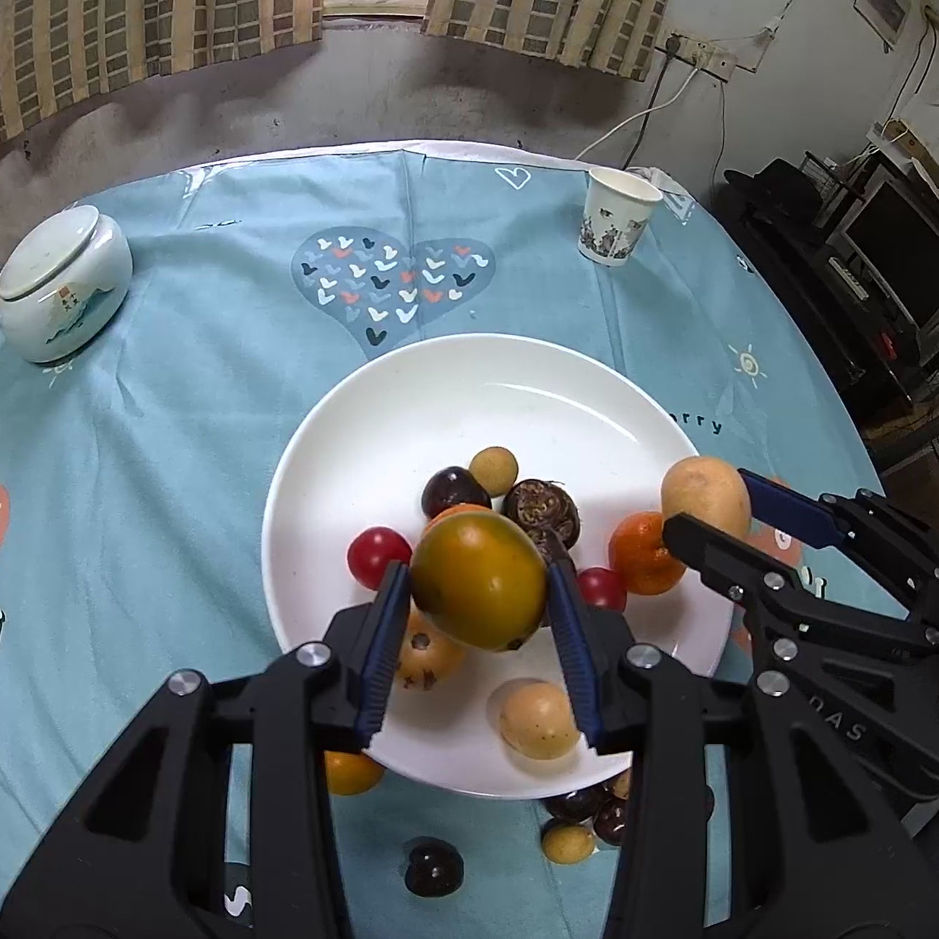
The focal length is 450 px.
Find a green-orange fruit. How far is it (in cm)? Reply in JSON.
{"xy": [477, 584], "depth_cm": 10.8}
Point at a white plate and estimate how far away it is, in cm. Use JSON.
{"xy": [477, 391], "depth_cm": 26.9}
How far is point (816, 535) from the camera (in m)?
0.138
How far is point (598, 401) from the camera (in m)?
0.275
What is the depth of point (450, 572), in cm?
11.0
